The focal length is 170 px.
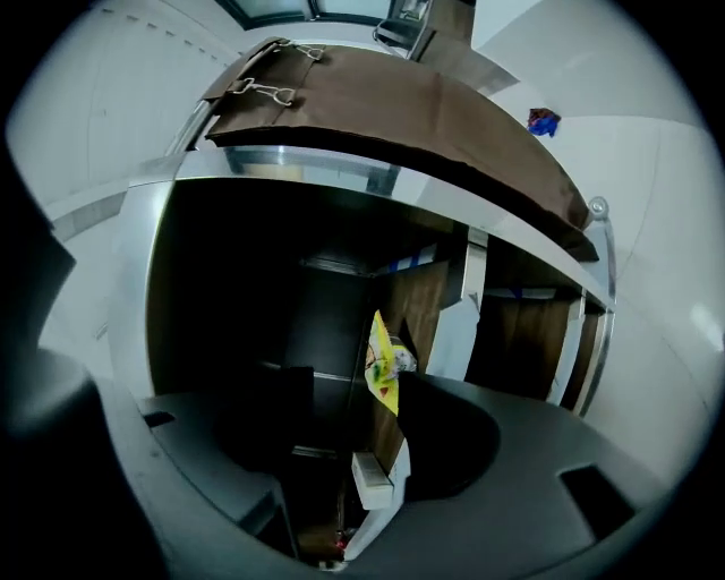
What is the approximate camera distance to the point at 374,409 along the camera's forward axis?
10.91 inches

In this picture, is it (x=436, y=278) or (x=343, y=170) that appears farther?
(x=436, y=278)

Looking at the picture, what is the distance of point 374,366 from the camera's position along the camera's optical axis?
16.6 centimetres

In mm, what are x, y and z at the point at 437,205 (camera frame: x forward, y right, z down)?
(96, 48, -52)

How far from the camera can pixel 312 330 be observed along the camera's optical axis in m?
0.53

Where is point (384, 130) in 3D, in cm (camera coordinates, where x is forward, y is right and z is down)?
(12.7, 2.3, -14.9)

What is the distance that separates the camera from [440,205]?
96 millimetres

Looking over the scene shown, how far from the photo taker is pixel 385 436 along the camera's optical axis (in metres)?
0.20

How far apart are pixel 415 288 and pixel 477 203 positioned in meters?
0.14

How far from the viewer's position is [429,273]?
0.19 meters

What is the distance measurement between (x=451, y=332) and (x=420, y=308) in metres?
0.07

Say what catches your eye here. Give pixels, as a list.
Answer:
- packet [384, 363]
- small white box [373, 482]

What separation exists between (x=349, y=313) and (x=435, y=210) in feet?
1.53

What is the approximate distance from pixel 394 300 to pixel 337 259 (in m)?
0.27

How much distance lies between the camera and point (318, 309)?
20.87 inches

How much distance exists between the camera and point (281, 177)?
0.279 ft

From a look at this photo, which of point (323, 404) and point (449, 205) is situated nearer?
point (449, 205)
